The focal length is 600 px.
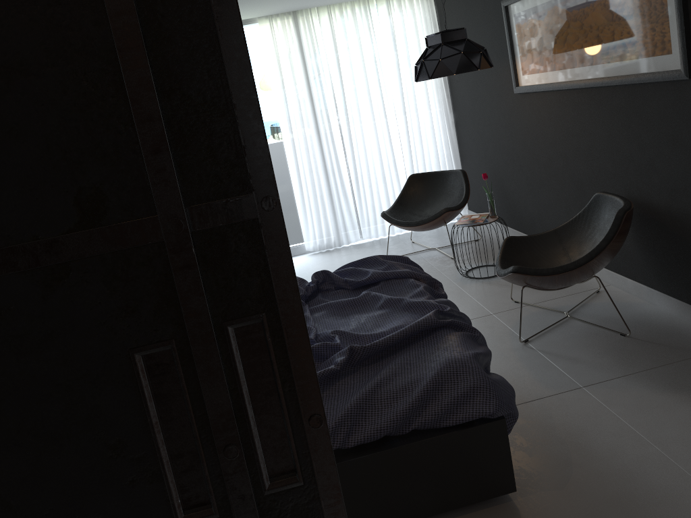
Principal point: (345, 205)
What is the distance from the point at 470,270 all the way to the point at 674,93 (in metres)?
2.22

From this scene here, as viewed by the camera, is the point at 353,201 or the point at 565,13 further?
the point at 353,201

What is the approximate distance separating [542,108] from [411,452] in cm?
309

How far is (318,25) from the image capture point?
238 inches

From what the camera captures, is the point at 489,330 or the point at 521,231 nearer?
the point at 489,330

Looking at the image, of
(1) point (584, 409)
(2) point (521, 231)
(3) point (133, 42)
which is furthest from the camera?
(2) point (521, 231)

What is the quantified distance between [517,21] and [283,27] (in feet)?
7.99

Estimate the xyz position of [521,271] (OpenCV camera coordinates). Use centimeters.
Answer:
(98, 37, 332)

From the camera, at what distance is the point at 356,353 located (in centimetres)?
239

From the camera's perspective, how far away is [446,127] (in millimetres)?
6443

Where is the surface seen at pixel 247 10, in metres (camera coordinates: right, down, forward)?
(-0.89, -1.76, 5.38)

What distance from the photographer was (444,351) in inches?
91.7

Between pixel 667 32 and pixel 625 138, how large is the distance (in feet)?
2.35

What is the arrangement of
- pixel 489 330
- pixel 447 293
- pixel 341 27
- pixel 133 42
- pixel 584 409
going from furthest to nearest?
pixel 341 27 → pixel 447 293 → pixel 489 330 → pixel 584 409 → pixel 133 42

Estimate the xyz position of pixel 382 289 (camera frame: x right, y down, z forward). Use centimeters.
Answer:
(19, 43, 308)

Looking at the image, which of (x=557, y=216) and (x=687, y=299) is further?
(x=557, y=216)

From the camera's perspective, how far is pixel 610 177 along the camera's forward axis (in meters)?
3.78

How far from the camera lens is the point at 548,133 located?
14.6 feet

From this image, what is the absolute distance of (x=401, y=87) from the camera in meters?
6.22

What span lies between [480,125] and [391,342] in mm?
3740

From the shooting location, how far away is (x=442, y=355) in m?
2.30

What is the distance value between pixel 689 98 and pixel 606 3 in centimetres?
81

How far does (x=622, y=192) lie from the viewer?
3.68 metres
